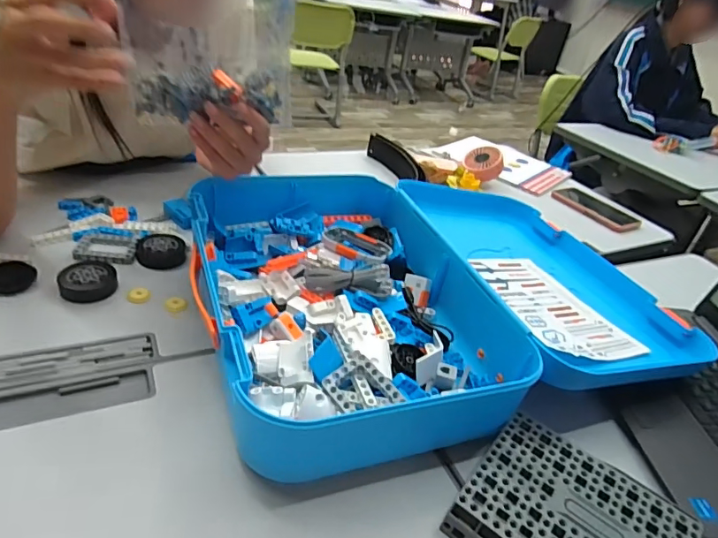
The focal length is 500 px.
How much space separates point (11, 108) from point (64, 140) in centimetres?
23.2

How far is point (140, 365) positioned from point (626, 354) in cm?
52.1

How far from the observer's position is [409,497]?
16.39 inches

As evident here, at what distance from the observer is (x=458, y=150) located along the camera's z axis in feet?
3.616

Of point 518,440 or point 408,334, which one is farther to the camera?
point 408,334

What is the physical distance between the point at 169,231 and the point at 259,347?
10.99 inches

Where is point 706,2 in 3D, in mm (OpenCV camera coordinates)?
(977, -751, 1404)

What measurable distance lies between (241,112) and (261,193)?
0.161 m

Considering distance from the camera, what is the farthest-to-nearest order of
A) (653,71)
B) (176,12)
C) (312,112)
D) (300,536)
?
(312,112) > (653,71) > (176,12) > (300,536)

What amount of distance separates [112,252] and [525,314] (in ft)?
1.657

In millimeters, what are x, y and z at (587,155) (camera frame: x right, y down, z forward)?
(653, -322, 1416)

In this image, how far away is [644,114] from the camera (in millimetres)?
1437

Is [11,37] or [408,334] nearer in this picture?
[11,37]

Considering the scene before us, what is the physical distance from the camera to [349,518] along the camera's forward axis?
401 mm

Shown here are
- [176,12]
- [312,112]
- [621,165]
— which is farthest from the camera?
[312,112]

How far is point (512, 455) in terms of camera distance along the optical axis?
0.431m

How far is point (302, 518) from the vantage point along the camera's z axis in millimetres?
397

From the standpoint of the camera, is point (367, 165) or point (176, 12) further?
point (367, 165)

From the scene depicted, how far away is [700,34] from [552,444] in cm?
155.0

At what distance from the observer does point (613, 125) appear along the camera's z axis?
1.490 metres

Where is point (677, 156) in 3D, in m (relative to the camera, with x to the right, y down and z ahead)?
(0.866, -0.305, 1.347)

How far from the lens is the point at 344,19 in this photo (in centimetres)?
239.3

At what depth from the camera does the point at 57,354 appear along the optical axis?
1.572ft
